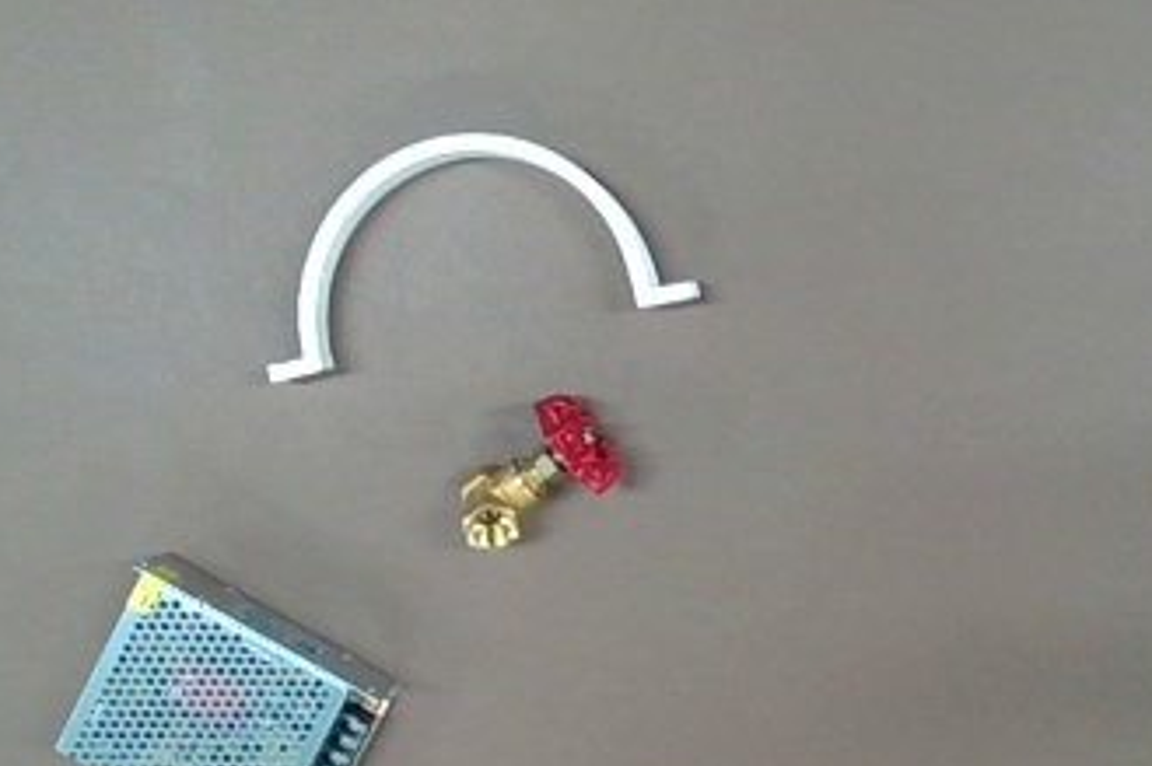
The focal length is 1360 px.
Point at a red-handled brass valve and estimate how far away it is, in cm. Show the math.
Position in the image: (495, 494)
Edge pixels: (464, 507), (598, 431)
Size in the image = √((598 - 464)² + (507 - 431)²) = 154 px
Real size ≈ 7.3 cm
Distance = focal length × real size / size in the image = 1360 × 7.3 / 154 = 64.5 cm
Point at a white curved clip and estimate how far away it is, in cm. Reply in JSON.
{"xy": [470, 145], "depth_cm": 60.7}
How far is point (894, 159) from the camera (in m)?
0.621
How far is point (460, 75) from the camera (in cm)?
61.9
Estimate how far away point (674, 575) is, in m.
0.652
